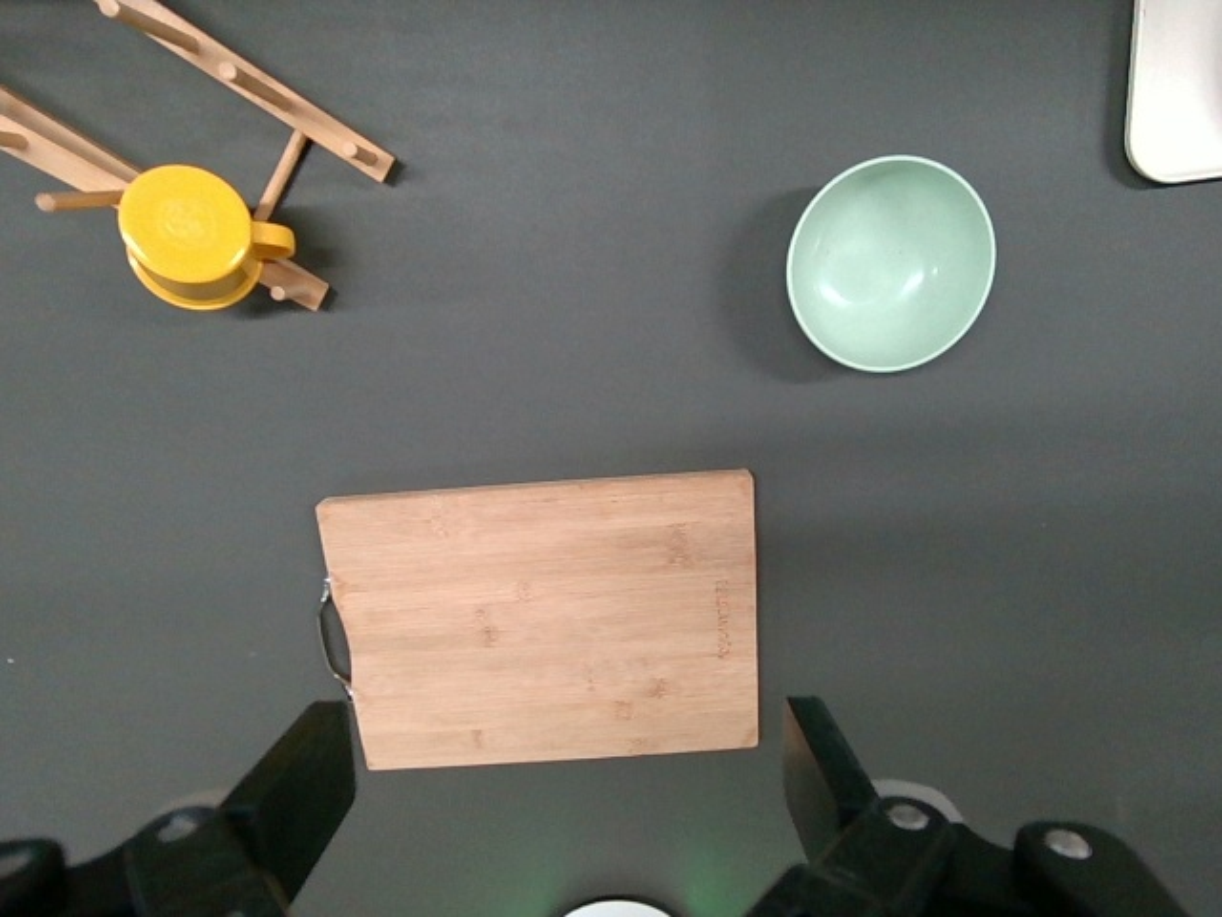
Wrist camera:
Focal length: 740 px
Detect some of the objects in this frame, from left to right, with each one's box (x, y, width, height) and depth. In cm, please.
- wooden mug rack: [0, 0, 395, 309]; 46.6 cm
- yellow mug: [118, 164, 178, 147]; 41.7 cm
- wooden cutting board: [317, 470, 441, 300]; 58.2 cm
- light green bowl: [787, 157, 208, 216]; 51.2 cm

